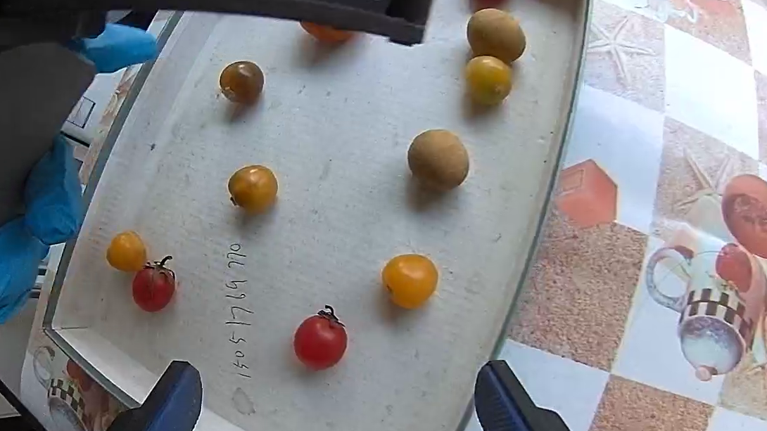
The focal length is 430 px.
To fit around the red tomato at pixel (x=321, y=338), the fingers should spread 0.02 m.
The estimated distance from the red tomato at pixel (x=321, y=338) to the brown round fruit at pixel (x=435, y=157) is 0.08 m.
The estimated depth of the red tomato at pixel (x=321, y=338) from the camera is 0.17 m.
